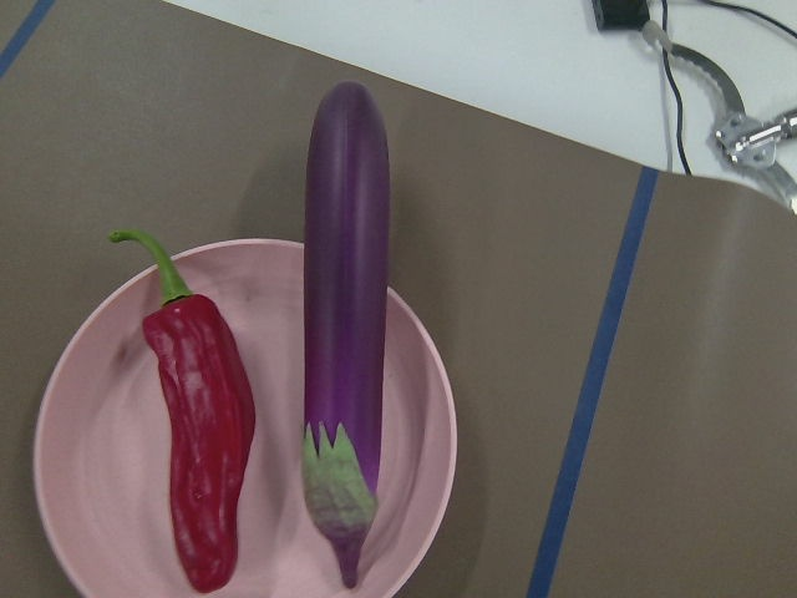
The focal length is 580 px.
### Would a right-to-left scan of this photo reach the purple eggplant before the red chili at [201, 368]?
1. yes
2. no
1.

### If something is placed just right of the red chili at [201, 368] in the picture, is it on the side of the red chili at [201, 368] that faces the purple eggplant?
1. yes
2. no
1.

